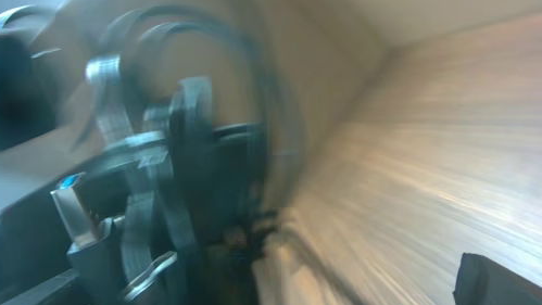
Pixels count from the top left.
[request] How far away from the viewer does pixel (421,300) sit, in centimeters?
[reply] 43.6
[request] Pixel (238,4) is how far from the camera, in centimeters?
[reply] 94.9
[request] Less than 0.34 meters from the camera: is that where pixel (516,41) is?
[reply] No
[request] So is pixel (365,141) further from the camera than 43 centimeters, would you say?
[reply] Yes
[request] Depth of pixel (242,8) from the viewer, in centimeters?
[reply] 95.2
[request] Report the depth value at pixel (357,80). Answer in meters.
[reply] 1.034
